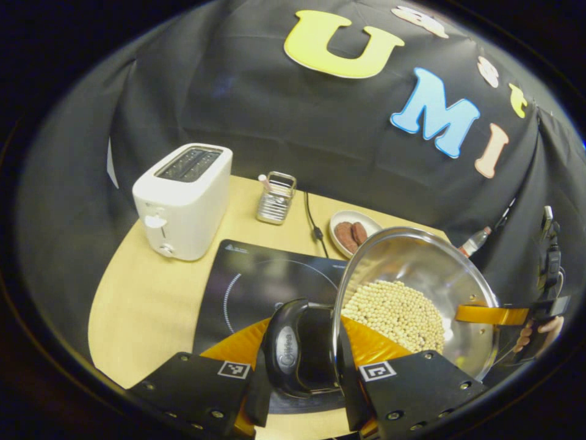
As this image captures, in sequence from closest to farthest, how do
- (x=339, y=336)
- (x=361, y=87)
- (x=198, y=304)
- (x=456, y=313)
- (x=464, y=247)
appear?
(x=339, y=336)
(x=456, y=313)
(x=198, y=304)
(x=361, y=87)
(x=464, y=247)

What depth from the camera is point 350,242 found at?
0.527 m

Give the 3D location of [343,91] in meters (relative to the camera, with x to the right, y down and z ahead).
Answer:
(0.142, -0.442, 0.453)

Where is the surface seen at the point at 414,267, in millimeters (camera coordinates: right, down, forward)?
(173, 77, 232)

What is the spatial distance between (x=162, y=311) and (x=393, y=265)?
39.7cm

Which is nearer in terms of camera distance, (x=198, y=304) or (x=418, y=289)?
(x=418, y=289)

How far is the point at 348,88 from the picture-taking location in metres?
0.443

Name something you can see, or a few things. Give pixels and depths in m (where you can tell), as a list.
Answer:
- steel pot (430, 263): 0.229 m
- white toaster (183, 198): 0.258 m
- cable (318, 234)
- black induction cooktop (247, 275): 0.332 m
- wire basket (276, 198)

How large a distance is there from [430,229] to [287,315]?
98.0cm

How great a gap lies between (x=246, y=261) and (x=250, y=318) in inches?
4.90

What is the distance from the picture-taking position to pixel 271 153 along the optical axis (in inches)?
23.92

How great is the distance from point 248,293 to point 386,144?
64.6 centimetres

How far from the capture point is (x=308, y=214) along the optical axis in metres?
0.587

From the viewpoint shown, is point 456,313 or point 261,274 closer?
point 456,313

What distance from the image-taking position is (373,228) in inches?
24.18

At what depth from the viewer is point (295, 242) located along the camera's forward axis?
0.494m

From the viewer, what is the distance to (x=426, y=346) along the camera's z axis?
0.156m

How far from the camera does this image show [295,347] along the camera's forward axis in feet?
0.302
